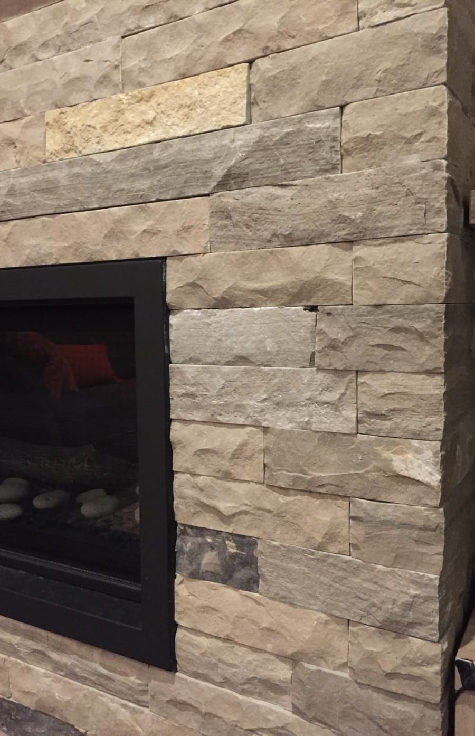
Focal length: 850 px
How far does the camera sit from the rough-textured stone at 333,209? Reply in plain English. Measured from the camera, the rough-textured stone at 333,209 is 1.23 m away.
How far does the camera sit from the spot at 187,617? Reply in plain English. Measured from the camera, the spot at 187,617 is 1.41 m away.
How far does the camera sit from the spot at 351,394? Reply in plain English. Measured from the camera, the spot at 351,394 is 1.24 m away.
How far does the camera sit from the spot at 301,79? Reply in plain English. Measured from the camera, the spot at 301,79 is 1.24 m away.
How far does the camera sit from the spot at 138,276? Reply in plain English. Measured from the camera, the spot at 138,276 is 1.39 m away.
